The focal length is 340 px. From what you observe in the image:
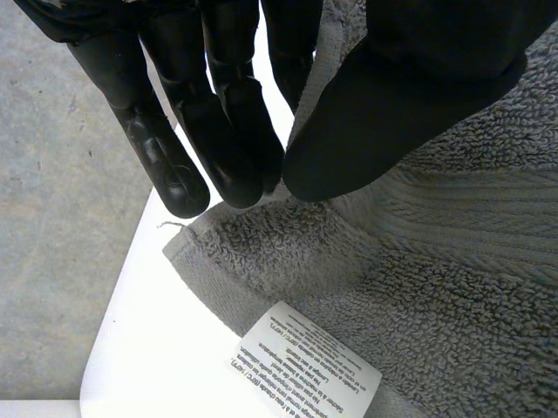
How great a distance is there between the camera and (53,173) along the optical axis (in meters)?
0.47

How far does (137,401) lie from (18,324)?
260 mm

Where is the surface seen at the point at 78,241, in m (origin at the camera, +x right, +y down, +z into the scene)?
(-0.297, 0.044, 0.500)

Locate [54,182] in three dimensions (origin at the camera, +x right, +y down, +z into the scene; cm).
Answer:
(-31.6, -4.1, 47.6)

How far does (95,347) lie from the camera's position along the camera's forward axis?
0.51 m

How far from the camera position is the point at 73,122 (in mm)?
481

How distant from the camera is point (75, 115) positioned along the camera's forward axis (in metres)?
0.48

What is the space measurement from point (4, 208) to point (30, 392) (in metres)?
0.27

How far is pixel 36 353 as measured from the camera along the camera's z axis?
486 mm

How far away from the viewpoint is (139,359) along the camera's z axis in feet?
1.21

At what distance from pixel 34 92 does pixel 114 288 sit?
11.74 inches

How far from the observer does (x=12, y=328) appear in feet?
1.53

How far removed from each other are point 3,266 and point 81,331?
0.468 ft

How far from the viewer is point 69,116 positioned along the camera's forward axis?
0.48 metres
